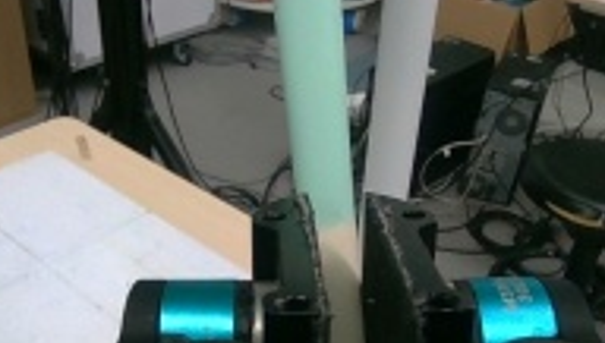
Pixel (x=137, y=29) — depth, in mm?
It's roughly 1584 mm from the lens.
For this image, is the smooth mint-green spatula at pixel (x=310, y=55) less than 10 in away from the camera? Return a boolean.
True
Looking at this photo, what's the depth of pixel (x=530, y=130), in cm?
Depth: 186 cm.
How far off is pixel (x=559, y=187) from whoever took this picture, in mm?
Estimated at 1218 mm.
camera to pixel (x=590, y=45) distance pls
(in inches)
About 117 in.
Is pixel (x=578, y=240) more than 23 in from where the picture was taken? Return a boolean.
True
